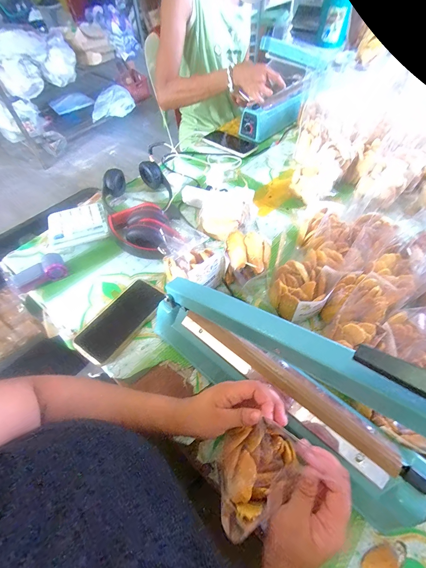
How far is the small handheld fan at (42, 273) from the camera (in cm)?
52.6
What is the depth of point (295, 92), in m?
0.774
